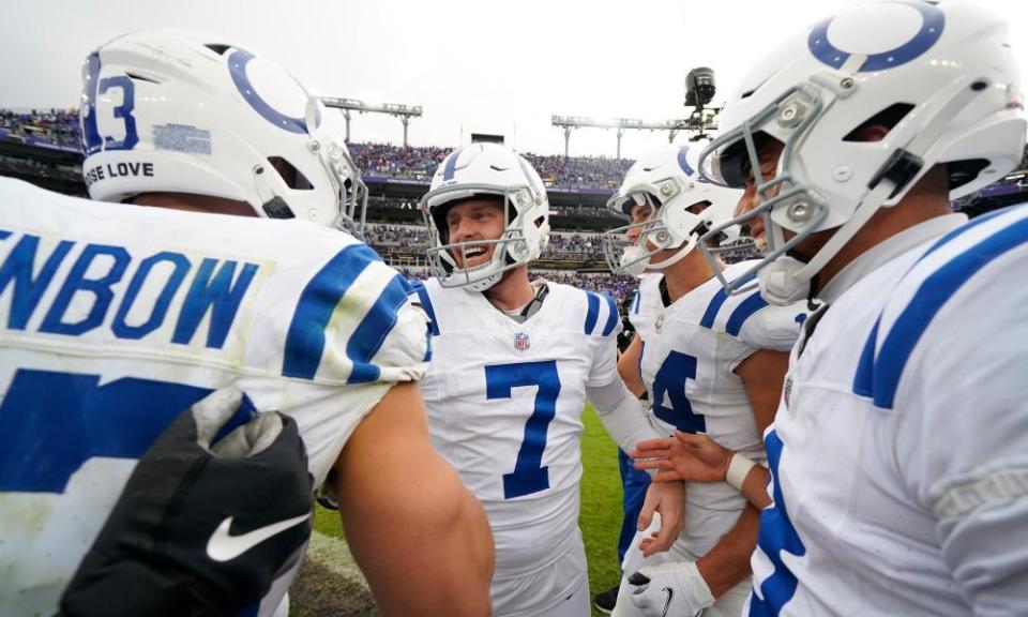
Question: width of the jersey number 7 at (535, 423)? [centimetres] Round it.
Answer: roughly 12 centimetres

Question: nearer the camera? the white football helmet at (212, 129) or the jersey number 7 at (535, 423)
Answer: the white football helmet

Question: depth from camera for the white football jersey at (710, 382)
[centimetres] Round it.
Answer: roughly 99 centimetres

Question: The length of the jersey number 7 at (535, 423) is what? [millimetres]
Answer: roughly 233 millimetres

